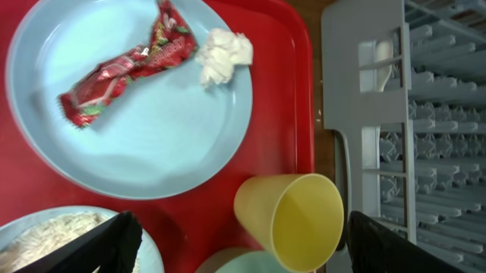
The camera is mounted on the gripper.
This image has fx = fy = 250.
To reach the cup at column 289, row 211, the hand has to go right.
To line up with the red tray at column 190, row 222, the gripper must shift left.
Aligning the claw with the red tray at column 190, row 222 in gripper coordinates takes 5.0 cm left and 10.4 cm down.
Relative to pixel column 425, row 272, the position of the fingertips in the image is higher.
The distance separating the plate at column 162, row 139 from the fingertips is 14.9 cm.
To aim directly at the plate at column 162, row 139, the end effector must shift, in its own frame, down.
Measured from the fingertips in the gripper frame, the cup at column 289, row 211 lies 4.7 cm right, 10.4 cm down and 11.9 cm forward.
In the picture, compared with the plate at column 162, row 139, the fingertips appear lower.
